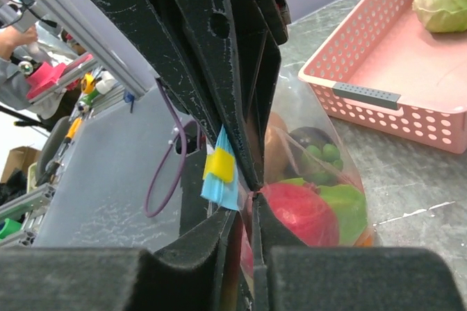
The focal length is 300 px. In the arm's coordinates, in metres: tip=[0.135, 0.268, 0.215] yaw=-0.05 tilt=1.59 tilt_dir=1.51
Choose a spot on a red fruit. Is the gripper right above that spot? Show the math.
Red fruit: at (301, 209)
Going straight down, the gripper lands at: (345, 307)
Gap right in the picture ≈ 0.013 m, after correcting for the viewing angle (in raw pixels, the point is left of the landing spot)
Gap up in the picture ≈ 0.015 m
Picture right, in the arm's axes = (cos(yaw), sin(yaw)) = (cos(-0.05), sin(-0.05)) = (0.999, -0.050)
Picture up, in the arm's axes = (-sin(yaw), cos(yaw)) = (0.050, 0.999)
Move = gap right * picture right + gap up * picture up = 0.013 * (0.999, -0.050) + 0.015 * (0.050, 0.999) = (0.014, 0.014) m
Target = tip + move = (0.135, 0.268) + (0.014, 0.014) = (0.149, 0.282) m
Distance to move = sqrt(0.014^2 + 0.014^2) = 0.01980 m
Lined up (within 0.02 m)? 0.01980 < 0.02, so yes
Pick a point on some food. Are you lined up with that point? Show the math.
Food: at (448, 12)
Going straight down, the gripper lands at: (345, 307)
Gap right in the picture ≈ 0.209 m
Gap up in the picture ≈ 0.313 m
Picture right, in the arm's axes = (cos(yaw), sin(yaw)) = (cos(-0.05), sin(-0.05)) = (0.999, -0.050)
Picture up, in the arm's axes = (-sin(yaw), cos(yaw)) = (0.050, 0.999)
Move = gap right * picture right + gap up * picture up = 0.209 * (0.999, -0.050) + 0.313 * (0.050, 0.999) = (0.224, 0.302) m
Target = tip + move = (0.135, 0.268) + (0.224, 0.302) = (0.359, 0.570) m
Distance to move = sqrt(0.224^2 + 0.302^2) = 0.376 m
Lined up (within 0.02 m)? 0.376 >= 0.02, so no
